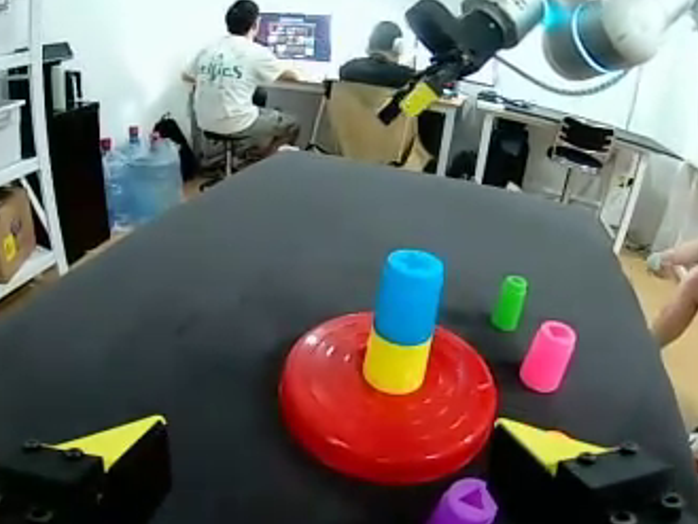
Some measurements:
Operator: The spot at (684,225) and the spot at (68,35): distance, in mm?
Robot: About 3823 millimetres.
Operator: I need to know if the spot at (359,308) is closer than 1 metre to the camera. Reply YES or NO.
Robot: YES.
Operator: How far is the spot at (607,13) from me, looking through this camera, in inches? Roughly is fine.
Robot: About 16 inches.
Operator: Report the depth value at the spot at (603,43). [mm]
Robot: About 441 millimetres.
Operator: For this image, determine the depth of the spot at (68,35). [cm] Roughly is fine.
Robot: About 163 centimetres.
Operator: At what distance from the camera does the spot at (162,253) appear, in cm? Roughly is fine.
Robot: About 51 centimetres.
